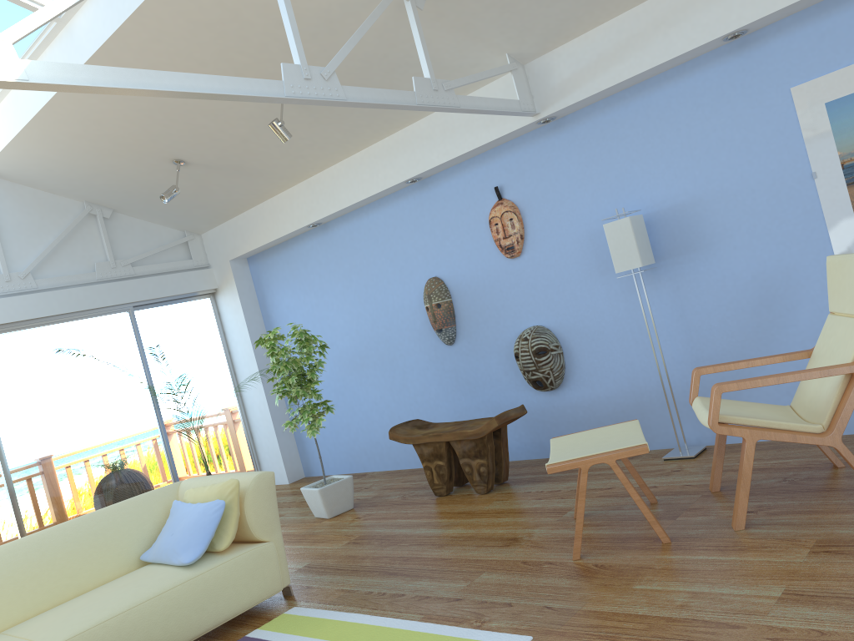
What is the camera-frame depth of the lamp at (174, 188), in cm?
578.6
